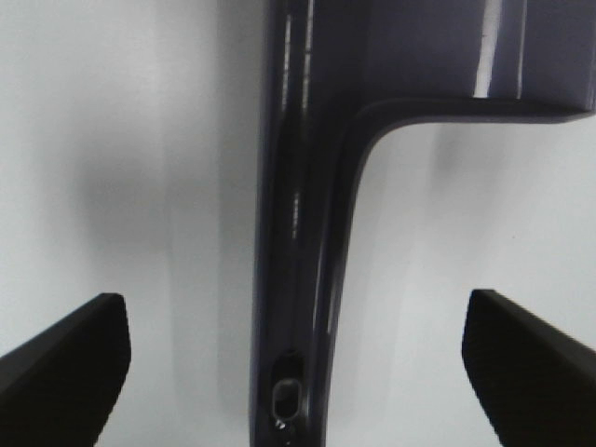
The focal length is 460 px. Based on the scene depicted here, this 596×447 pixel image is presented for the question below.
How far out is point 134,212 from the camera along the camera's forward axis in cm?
17.3

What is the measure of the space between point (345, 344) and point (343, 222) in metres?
0.07

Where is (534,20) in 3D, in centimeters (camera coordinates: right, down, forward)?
(8.3, -6.4, 16.1)

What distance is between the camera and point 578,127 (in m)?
0.19

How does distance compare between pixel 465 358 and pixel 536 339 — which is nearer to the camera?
pixel 536 339

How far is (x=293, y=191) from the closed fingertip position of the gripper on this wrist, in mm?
59

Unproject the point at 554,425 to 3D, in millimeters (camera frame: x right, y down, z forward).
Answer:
(47, 41, 85)

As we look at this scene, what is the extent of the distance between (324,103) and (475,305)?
0.272 ft

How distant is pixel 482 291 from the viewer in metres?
0.12

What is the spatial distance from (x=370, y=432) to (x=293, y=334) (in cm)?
8.0

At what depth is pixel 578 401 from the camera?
78mm

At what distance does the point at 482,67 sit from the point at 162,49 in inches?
4.40

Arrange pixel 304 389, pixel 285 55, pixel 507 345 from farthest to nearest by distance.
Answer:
pixel 304 389 → pixel 285 55 → pixel 507 345

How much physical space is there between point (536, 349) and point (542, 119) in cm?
10.6

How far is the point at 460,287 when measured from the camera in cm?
20.5

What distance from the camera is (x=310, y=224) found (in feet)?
0.57

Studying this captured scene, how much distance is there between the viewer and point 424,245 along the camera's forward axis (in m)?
0.20

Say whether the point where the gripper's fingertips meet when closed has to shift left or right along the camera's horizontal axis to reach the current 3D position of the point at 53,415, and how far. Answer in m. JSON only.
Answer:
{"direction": "left", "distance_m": 0.045}

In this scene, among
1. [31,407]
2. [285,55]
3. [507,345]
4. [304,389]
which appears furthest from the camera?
[304,389]

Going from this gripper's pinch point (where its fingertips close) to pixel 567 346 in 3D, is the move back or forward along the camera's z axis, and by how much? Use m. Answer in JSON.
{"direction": "back", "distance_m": 0.032}

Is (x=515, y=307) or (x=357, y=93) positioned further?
(x=357, y=93)

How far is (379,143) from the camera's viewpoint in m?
0.18

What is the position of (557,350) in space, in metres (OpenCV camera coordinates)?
(0.049, 0.028, 0.088)

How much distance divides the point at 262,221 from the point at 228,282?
36mm

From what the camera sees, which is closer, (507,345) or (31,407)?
(31,407)

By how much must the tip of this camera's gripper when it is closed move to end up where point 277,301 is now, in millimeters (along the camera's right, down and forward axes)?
(-8, 7, 61)

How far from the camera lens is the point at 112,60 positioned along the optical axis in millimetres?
152
